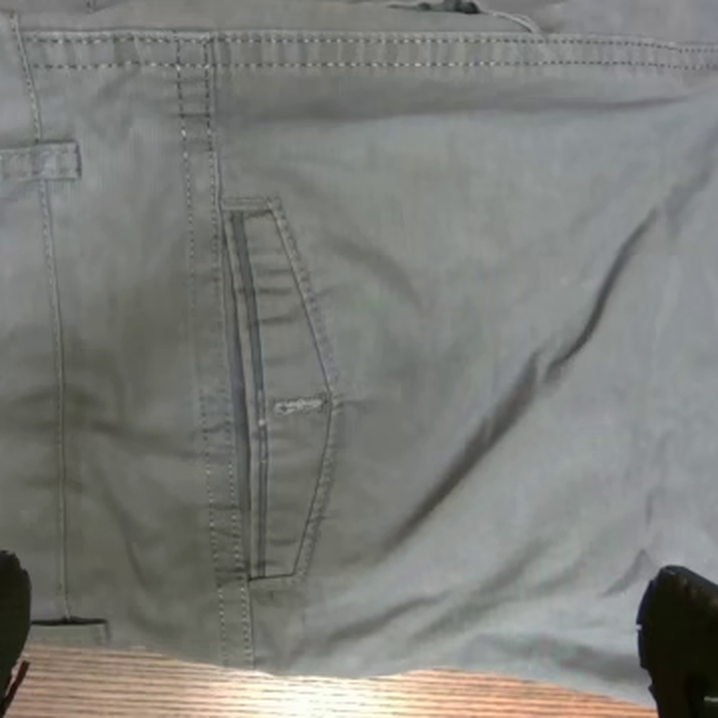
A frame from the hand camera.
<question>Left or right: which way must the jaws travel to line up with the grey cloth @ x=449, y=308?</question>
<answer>right</answer>
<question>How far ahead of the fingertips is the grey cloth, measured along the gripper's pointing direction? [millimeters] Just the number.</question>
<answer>156</answer>
